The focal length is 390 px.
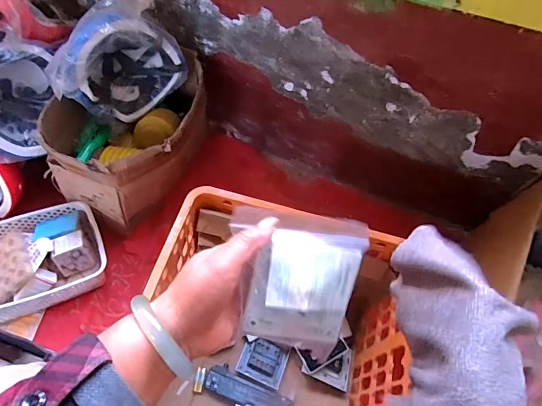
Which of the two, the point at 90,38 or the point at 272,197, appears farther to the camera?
the point at 272,197

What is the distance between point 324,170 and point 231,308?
0.791 m

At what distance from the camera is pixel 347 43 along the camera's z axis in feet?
2.433

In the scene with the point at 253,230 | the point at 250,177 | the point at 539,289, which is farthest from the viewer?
the point at 250,177

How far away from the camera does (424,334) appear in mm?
330

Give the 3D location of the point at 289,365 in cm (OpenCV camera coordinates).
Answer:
(3.4, 31.8, 77.6)

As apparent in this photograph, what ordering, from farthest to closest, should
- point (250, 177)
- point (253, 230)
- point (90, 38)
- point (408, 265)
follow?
point (250, 177) > point (90, 38) > point (408, 265) > point (253, 230)

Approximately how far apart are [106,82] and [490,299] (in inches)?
32.11

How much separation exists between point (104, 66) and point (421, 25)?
0.632 meters

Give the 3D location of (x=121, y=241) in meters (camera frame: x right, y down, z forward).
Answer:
(-0.341, 0.088, 0.847)

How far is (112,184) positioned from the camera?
0.707 metres

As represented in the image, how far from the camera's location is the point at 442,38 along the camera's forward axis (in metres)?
0.682

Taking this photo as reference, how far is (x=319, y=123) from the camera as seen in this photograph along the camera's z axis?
3.057 ft

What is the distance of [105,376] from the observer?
25.1cm

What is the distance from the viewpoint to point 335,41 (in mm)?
746

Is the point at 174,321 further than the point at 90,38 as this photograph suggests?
No

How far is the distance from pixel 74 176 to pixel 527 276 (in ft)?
2.910

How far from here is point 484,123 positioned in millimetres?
794

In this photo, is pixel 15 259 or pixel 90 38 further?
pixel 15 259

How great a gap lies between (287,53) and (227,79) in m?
0.171

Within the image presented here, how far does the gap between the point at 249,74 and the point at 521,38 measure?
1.654ft

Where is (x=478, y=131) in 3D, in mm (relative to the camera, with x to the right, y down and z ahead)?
(409, -143, 811)

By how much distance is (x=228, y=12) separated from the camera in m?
0.765
